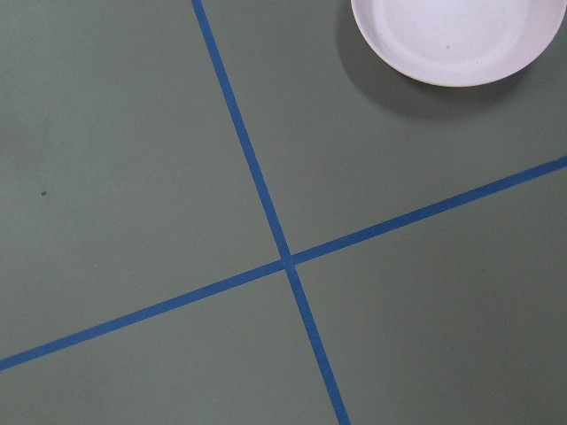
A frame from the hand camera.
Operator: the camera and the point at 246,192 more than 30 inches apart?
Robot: No.
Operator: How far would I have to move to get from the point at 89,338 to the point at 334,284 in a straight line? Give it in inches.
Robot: About 9.6 inches.
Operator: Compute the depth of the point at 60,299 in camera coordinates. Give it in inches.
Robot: About 16.0 inches.
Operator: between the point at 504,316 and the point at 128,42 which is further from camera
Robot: The point at 128,42.
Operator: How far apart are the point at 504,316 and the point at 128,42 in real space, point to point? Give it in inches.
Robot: About 18.1 inches.
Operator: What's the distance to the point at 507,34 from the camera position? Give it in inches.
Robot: About 15.7 inches.
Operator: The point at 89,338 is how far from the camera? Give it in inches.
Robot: About 15.7 inches.
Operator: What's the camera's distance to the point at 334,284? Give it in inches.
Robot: About 15.2 inches.
